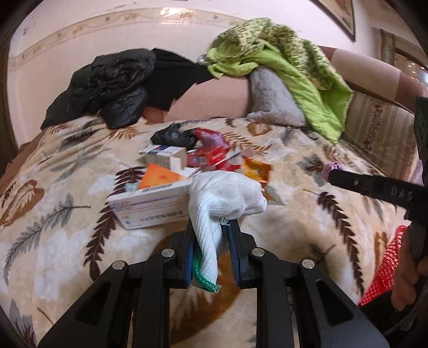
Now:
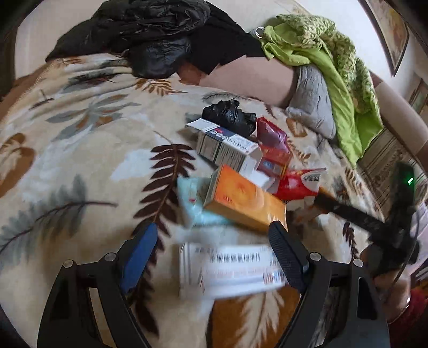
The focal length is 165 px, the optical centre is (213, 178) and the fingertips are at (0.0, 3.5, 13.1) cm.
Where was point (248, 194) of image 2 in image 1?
[168, 181]
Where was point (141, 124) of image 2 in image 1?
[109, 160]
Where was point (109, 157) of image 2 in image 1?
[86, 181]
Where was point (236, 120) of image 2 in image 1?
[172, 137]
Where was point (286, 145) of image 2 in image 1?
[228, 142]
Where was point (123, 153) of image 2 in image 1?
[95, 178]
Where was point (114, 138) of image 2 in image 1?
[89, 170]
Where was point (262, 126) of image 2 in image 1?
[199, 135]
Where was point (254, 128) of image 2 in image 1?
[196, 138]
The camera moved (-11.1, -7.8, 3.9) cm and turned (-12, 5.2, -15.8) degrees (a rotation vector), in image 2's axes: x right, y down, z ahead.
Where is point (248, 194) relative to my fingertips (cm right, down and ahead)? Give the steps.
Match in image 1: (168, 181)
Lens distortion: small
Without the rotation = (168, 181) rotated by (12, -5.2, 15.8) degrees = (156, 131)
Disparity in x = 156 − 248 = -92 px
Pixels from centre = 156 − 213 = -57 px
Depth = (focal length × move right − pixels from centre × move ahead) / disparity = (165 × (-11.1) − (-57) × 3.9) / (-92) = (-1831.5 − (-222.3)) / (-92) = -1609.2 / (-92) = 17.5 cm
Right of the camera = (x − centre x) × depth / focal length = (248 − 213) × 17.5 / 165 = 3.7 cm
Down from the camera = (y − centre y) × depth / focal length = (194 − 178) × 17.5 / 165 = 1.7 cm
Offset = (right, down, depth) − fingertips = (3.7, 1.7, 17.5) − (0.0, 3.5, 13.1) = (3.7, -1.8, 4.4) cm
Between the fingers? no
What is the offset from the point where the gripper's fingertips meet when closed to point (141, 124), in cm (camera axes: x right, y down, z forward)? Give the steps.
Match in image 1: (109, 160)
Lens distortion: too large to triangulate
Depth by eye ≈ 21.7 cm
Right of the camera ≈ -10.5 cm
Down from the camera ≈ -8.0 cm
Offset = (right, down, depth) − fingertips = (-10.5, -8.0, 21.7) − (0.0, 3.5, 13.1) = (-10.5, -11.5, 8.6) cm
Between the fingers? no
